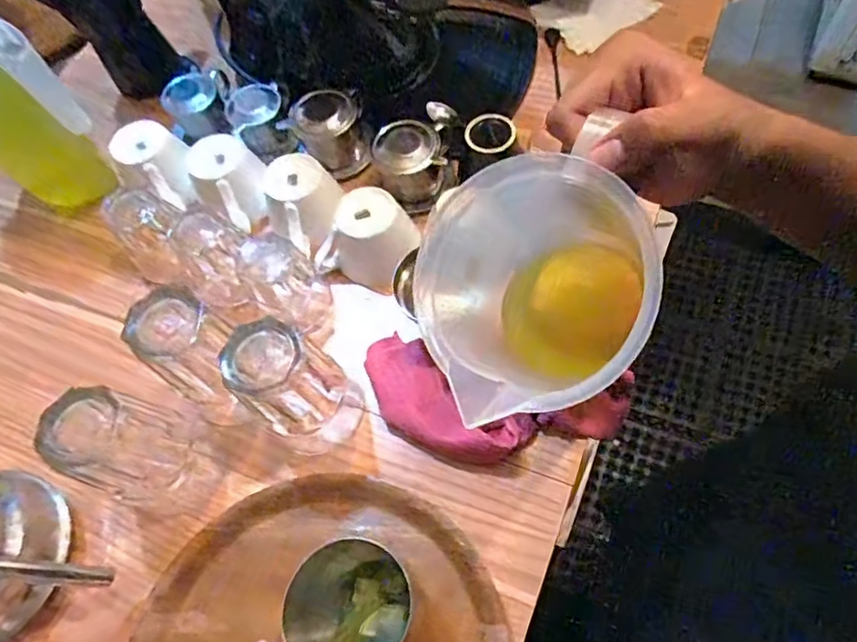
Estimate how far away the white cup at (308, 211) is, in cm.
58.9
